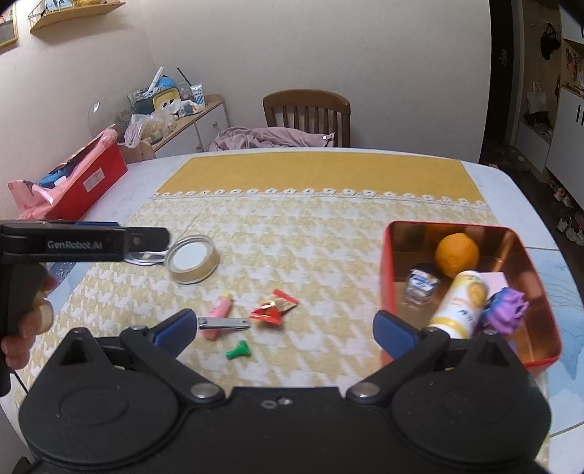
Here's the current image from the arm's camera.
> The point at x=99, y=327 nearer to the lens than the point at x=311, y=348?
No
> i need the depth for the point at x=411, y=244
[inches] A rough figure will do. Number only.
12
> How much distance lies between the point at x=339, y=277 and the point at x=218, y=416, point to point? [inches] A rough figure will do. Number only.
12
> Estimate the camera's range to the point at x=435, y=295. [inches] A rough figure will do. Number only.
11
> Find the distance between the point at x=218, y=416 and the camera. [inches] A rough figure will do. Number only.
2
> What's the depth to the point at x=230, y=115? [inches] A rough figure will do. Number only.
49
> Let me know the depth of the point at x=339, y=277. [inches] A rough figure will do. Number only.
13
